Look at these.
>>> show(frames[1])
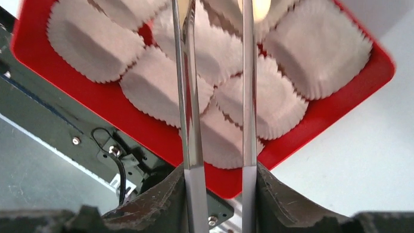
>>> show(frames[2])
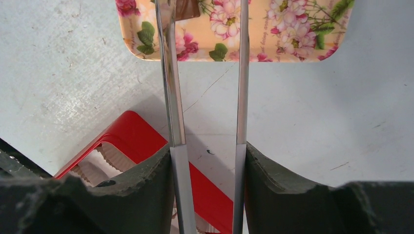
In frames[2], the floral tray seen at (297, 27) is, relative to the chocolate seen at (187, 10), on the right.
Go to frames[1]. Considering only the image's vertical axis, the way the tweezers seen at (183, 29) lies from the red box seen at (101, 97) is up.
